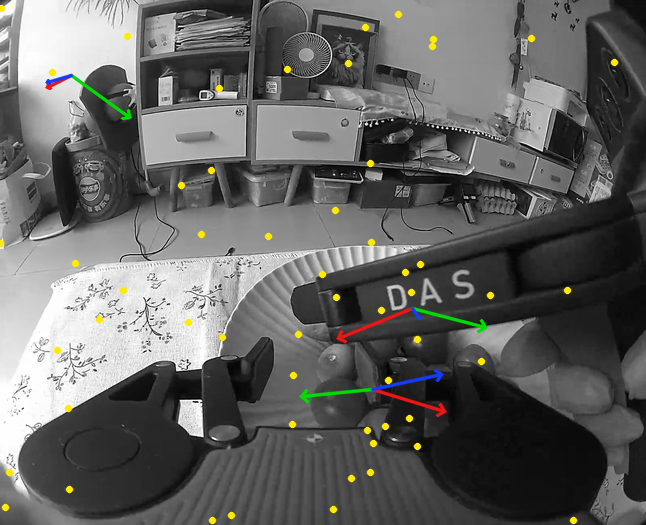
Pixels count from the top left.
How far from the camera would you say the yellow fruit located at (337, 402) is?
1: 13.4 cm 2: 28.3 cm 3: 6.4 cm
1
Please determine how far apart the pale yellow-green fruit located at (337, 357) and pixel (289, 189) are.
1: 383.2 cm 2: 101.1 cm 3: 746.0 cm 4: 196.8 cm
2
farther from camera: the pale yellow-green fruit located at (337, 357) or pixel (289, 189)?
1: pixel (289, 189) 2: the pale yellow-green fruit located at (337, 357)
1
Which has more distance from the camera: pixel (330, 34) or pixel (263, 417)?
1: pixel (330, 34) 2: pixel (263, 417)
1
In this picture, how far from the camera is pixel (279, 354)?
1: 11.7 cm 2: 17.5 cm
2
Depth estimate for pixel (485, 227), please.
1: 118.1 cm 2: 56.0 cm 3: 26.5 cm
1
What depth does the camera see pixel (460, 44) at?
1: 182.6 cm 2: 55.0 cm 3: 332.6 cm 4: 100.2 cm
4
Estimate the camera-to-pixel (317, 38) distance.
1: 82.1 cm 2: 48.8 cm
1
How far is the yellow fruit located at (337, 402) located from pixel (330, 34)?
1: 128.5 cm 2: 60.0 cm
1
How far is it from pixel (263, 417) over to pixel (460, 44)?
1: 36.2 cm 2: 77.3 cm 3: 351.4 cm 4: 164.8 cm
4
